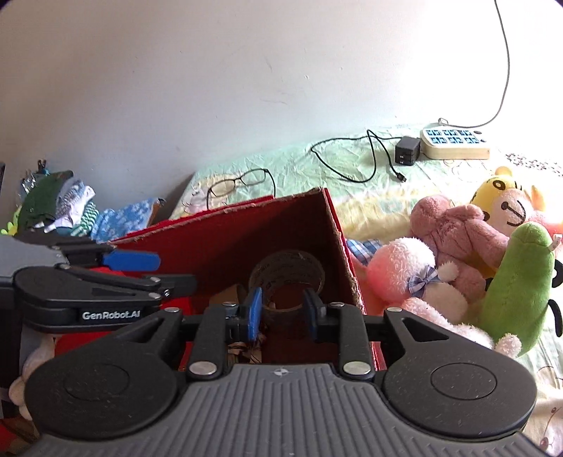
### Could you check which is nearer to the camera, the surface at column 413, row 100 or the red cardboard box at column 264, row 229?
red cardboard box at column 264, row 229

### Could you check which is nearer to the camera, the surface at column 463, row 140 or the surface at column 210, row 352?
surface at column 210, row 352

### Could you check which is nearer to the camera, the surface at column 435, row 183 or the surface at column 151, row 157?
surface at column 435, row 183

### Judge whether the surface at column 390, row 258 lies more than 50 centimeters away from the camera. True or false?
False.

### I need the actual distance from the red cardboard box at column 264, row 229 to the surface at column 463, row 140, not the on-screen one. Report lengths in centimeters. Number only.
47.9

